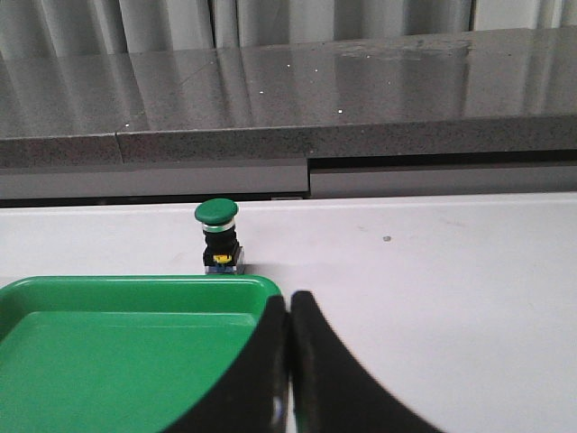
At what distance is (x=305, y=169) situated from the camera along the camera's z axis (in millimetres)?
547

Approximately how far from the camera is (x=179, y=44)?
1.045 m

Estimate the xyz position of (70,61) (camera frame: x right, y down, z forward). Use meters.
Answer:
(-0.489, -0.328, 1.020)

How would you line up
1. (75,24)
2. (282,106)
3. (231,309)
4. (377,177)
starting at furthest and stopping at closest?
(75,24) > (282,106) > (377,177) > (231,309)

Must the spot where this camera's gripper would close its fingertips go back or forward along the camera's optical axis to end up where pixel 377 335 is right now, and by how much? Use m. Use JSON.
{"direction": "forward", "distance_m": 0.232}

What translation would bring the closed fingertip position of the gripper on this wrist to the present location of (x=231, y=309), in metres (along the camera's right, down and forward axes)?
(-0.049, 0.057, 0.263)

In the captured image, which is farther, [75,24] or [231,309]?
[75,24]

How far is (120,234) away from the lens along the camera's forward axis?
516mm

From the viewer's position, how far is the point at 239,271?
411 mm

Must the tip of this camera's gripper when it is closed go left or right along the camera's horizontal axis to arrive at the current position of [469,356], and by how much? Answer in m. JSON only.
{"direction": "right", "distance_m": 0.130}

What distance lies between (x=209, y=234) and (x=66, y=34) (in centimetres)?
93.2

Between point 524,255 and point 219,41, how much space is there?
85.4cm

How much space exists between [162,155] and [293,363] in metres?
0.480

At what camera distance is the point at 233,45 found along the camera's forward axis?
1.053m

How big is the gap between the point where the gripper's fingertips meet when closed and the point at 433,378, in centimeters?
23.4

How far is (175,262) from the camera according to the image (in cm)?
45.7

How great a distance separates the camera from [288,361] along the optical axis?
8.5 centimetres

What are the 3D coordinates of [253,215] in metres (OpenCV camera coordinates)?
(-0.038, 0.011, 0.533)

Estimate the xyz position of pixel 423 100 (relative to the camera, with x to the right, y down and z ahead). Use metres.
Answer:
(0.171, -0.131, 0.555)

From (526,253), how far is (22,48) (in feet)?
3.864

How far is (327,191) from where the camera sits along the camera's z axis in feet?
1.826

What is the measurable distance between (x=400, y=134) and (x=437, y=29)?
2.107 feet

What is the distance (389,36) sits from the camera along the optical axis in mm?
1005

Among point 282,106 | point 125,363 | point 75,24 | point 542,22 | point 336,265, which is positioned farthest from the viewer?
point 75,24

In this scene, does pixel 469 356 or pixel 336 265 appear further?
pixel 336 265

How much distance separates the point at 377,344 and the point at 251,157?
0.887 feet
